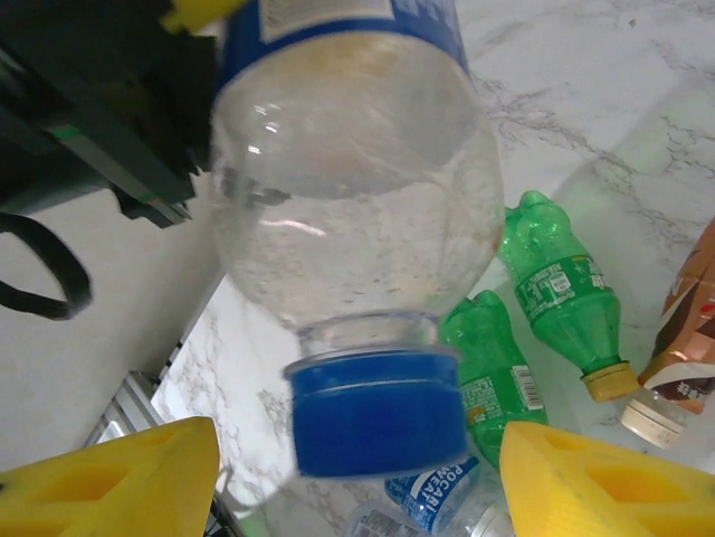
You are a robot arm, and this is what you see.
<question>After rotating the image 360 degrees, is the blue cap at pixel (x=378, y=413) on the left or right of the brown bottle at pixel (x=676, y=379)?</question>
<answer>left</answer>
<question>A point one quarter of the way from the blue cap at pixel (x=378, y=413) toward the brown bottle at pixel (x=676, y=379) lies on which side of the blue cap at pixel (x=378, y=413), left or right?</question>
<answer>right</answer>
